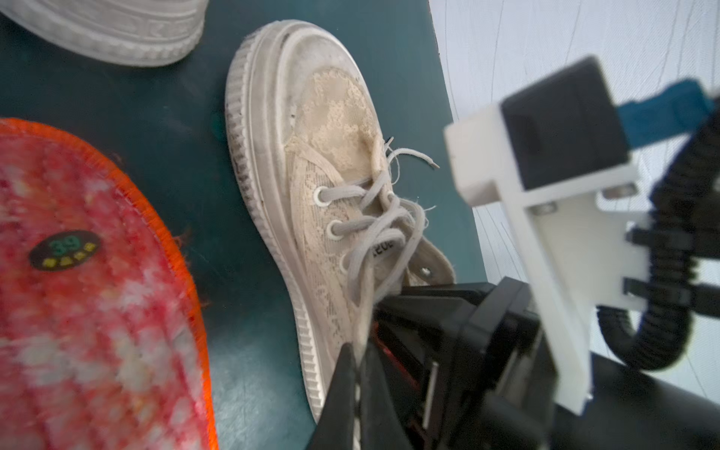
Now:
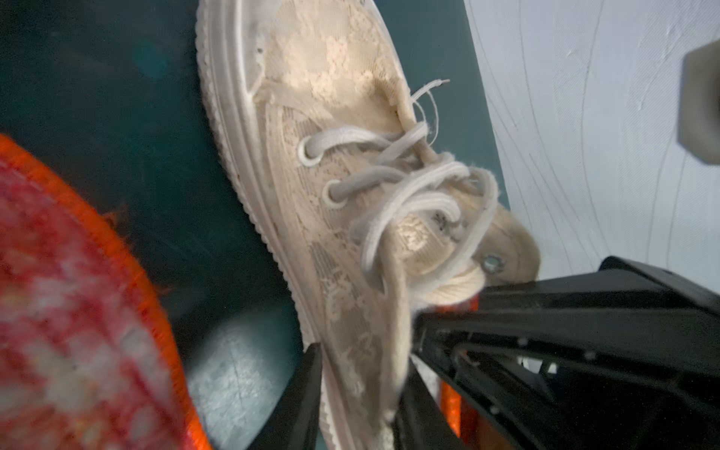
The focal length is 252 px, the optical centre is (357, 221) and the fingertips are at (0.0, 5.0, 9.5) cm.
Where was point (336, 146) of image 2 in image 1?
[342, 198]
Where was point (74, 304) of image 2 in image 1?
[148, 304]
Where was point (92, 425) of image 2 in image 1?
[146, 405]
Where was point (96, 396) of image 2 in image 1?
[152, 381]
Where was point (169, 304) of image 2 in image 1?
[206, 315]
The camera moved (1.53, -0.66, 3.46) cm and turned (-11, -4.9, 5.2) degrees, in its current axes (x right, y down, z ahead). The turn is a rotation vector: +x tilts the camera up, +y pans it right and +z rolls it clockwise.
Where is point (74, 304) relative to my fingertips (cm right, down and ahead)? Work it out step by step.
Same point in image 1: (148, 304)
Lens distortion: small
Without the rotation = (148, 304) rotated by (11, 4.9, -5.2) degrees = (196, 265)
Disparity in x = 196 - 74 = 122 px
Pixels from centre = 196 - 357 = -161 px
Depth = (focal length * move right - pixels from centre * move ahead) / disparity = (252 * 1.53 - (-161) * 3.46) / 122 = (385.56 - (-557.06)) / 122 = 942.62 / 122 = 7.7 cm
Right of the camera = (x - centre x) * depth / focal length = (74 - 357) * 7.7 / 252 = -8.6 cm
Down from the camera = (y - centre y) * depth / focal length = (304 - 221) * 7.7 / 252 = 2.5 cm
Offset = (right, down, depth) - fingertips = (-8.6, 2.5, 7.7) - (0.0, 5.0, 9.5) = (-8.6, -2.5, -1.8) cm
Between the fingers? no
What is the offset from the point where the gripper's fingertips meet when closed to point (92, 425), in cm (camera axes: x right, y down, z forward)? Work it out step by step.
Same point in image 1: (146, 405)
Lens distortion: small
Without the rotation = (146, 405) rotated by (11, 4.9, -5.2) degrees = (213, 345)
Disparity in x = 213 - 92 = 121 px
Pixels from centre = 213 - 357 = -144 px
Depth = (focal length * move right - pixels from centre * move ahead) / disparity = (252 * 1.53 - (-144) * 3.46) / 121 = (385.56 - (-498.24)) / 121 = 883.8 / 121 = 7.3 cm
Right of the camera ~ -7.7 cm
Down from the camera ~ 5.6 cm
Offset = (right, down, depth) - fingertips = (-7.7, 5.6, 7.3) - (0.0, 5.0, 9.5) = (-7.7, 0.6, -2.2) cm
Between the fingers? no
